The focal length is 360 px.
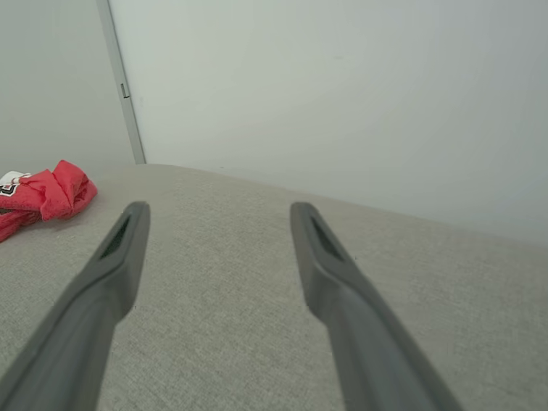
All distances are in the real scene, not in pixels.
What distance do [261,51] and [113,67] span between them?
0.398 m

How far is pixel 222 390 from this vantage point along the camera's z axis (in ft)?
0.738

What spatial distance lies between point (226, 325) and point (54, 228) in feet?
0.938

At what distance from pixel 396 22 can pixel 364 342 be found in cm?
52.4

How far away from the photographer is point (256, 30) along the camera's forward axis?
0.602m

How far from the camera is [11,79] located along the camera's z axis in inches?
23.77

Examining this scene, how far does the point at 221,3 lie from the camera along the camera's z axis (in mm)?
615

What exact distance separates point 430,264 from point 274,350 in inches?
6.65

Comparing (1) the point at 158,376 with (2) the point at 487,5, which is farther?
(2) the point at 487,5

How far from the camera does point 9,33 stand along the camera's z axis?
583mm

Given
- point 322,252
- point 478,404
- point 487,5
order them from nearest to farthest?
point 322,252
point 478,404
point 487,5

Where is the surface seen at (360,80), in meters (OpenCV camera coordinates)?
(0.128, -0.188, 0.548)

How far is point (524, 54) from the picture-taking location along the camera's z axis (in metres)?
0.441

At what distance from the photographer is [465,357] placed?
0.248 meters

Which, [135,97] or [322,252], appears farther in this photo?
[135,97]

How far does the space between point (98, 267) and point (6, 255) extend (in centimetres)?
39.5

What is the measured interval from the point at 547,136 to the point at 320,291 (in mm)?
500

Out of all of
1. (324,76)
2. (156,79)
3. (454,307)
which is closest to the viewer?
(454,307)

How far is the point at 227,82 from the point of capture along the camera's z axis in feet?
2.224

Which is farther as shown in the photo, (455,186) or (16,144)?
(16,144)

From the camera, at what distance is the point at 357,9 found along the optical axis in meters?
0.511

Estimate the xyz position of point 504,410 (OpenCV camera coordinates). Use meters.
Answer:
(0.127, 0.114, 0.216)

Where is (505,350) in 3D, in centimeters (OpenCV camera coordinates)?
(14.9, 9.4, 25.3)
